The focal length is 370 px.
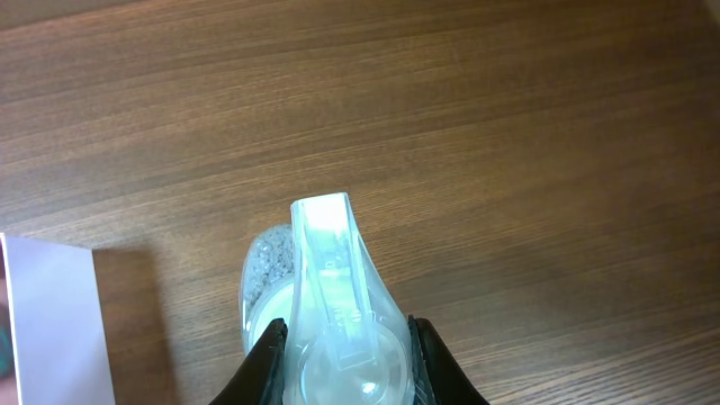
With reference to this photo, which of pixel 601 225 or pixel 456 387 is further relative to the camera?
pixel 601 225

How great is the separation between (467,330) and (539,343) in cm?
6.8

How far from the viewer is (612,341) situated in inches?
13.29

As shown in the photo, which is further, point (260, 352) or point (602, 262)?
point (602, 262)

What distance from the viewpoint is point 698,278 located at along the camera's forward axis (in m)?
0.355

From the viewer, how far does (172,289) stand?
0.342 metres

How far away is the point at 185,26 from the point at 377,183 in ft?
0.955

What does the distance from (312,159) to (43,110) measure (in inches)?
11.63

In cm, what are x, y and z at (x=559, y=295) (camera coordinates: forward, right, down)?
(34.8, 19.5, 9.0)

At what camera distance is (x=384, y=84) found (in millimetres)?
405

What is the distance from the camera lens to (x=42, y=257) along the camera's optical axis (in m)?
0.286

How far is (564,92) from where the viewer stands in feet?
1.337

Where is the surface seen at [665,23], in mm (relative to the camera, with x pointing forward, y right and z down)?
(437, 373, -215)

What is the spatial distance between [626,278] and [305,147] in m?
0.344

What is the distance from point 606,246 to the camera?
1.185 feet

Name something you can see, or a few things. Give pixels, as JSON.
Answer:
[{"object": "pale translucent bottle", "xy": [332, 281]}]

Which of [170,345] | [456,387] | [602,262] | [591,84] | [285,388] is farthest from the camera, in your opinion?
[591,84]

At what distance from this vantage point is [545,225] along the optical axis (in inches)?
14.39
